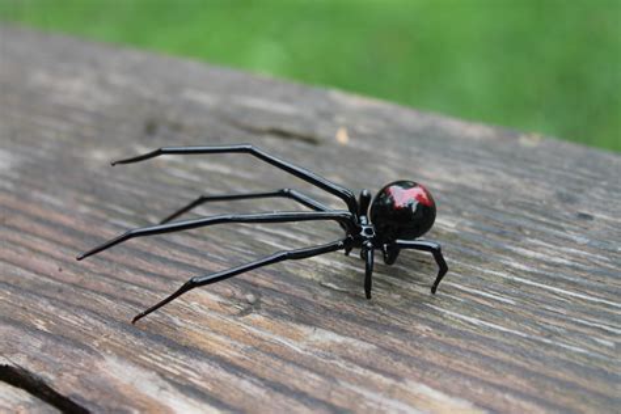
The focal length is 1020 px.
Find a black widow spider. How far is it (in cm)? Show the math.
Location: (355, 220)
Edge pixels: (80, 254), (434, 220)
Apparent size = sqrt((434 - 80)**2 + (254 - 220)**2) = 356 px
True size ~ 6.5 cm
Depth = focal length * true size / apparent size = 1020 * 6.5 / 356 = 18.6 cm
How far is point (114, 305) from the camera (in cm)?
16.7
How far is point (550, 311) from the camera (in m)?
0.164
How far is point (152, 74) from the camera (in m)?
0.244
